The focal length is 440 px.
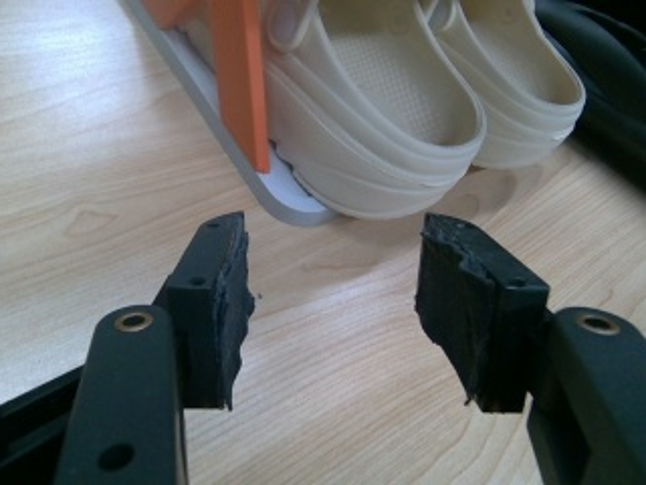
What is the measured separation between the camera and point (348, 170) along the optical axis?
19.5 centimetres

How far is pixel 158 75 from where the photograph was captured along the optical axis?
0.773 ft

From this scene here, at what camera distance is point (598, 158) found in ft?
1.244

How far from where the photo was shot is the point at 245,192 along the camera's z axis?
0.711 ft

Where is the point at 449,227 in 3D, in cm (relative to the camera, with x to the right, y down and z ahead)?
(2.8, -0.3, 10.1)

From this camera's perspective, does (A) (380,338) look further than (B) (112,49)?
No

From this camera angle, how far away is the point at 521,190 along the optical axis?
0.311 metres

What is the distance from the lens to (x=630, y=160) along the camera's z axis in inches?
15.76

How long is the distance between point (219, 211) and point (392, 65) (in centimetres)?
12.3

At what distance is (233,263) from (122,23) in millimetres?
229

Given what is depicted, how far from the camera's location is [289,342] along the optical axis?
185 millimetres

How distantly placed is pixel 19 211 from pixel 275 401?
12.8 cm

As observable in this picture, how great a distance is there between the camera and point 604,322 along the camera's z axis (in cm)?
7.2

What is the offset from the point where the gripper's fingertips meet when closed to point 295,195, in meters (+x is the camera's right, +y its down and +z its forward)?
(-0.015, -0.025, 0.103)

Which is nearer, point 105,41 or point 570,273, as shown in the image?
point 105,41

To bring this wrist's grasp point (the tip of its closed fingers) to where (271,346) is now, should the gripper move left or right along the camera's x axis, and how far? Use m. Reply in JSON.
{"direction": "left", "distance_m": 0.023}

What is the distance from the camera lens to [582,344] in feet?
0.219

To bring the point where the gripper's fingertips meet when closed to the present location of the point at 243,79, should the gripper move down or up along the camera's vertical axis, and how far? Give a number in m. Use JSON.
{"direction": "up", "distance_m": 0.075}

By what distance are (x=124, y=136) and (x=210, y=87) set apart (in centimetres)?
5.4

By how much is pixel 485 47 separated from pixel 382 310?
0.201 m

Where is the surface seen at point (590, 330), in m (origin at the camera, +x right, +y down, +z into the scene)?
(0.041, 0.014, 0.070)

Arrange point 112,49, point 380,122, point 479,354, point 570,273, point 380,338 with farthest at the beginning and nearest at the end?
1. point 570,273
2. point 112,49
3. point 380,338
4. point 380,122
5. point 479,354

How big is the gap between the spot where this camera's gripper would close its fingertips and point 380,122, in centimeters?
8.8

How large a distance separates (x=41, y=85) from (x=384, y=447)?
22.7 cm

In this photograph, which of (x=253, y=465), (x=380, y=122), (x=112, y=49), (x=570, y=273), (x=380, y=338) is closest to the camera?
(x=253, y=465)

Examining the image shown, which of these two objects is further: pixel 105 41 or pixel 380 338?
pixel 105 41

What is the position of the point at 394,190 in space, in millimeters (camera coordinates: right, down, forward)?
(31, -23, 196)
